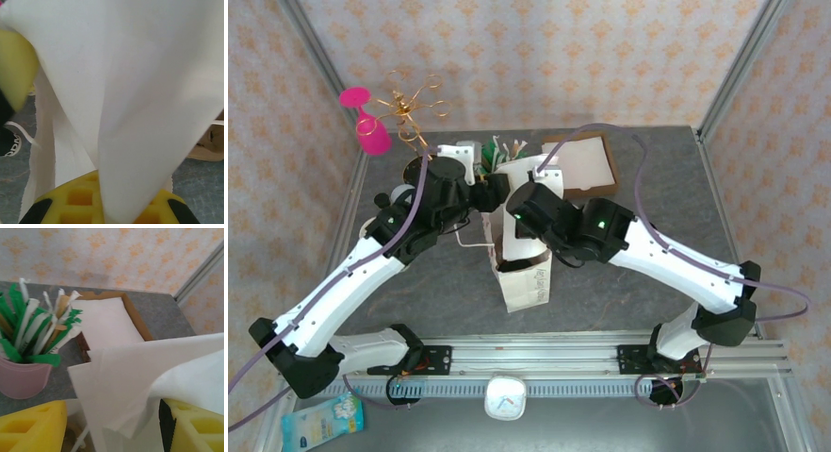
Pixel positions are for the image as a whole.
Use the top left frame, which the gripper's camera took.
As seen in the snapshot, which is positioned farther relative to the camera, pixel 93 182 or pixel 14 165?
pixel 14 165

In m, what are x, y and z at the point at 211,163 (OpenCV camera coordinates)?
(0.197, 0.103, 0.361)

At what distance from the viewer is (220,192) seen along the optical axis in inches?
13.43

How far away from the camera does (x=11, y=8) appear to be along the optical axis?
0.08 metres

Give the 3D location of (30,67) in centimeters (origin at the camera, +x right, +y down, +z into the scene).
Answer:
(-3.9, -2.1, 8.6)

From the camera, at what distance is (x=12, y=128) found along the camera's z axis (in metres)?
0.51

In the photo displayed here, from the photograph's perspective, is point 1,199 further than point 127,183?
Yes

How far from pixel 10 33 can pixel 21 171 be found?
45.7 cm

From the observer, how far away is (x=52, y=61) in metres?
0.09

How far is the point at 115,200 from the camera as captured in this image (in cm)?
6.2

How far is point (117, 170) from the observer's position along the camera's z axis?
6.4 cm

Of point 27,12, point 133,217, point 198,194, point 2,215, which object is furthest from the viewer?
point 2,215

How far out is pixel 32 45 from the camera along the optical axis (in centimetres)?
8.8

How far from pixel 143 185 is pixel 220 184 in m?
0.36

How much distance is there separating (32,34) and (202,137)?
14.39 inches

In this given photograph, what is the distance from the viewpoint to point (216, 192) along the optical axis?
1.123ft

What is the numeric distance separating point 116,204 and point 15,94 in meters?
0.06
